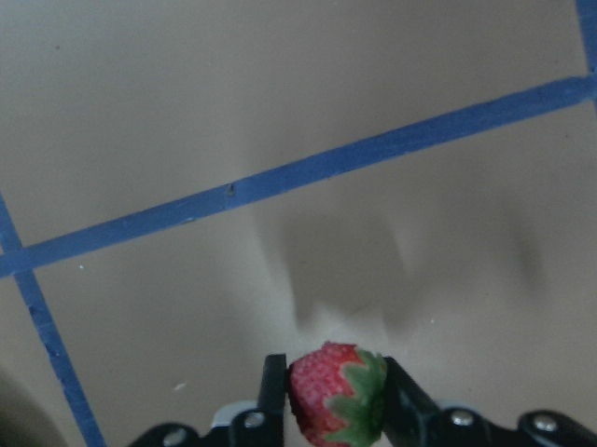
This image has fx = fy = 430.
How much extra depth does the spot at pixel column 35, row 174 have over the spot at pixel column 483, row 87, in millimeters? 25 mm
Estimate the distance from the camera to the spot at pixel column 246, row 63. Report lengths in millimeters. 159 mm
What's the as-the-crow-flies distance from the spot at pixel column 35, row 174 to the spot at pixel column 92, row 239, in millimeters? 35 mm
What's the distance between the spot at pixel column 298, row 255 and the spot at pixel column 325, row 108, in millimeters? 57 mm
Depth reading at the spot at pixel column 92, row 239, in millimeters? 179 mm
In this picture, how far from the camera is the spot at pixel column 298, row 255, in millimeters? 171 mm
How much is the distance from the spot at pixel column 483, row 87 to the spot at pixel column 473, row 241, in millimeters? 56 mm
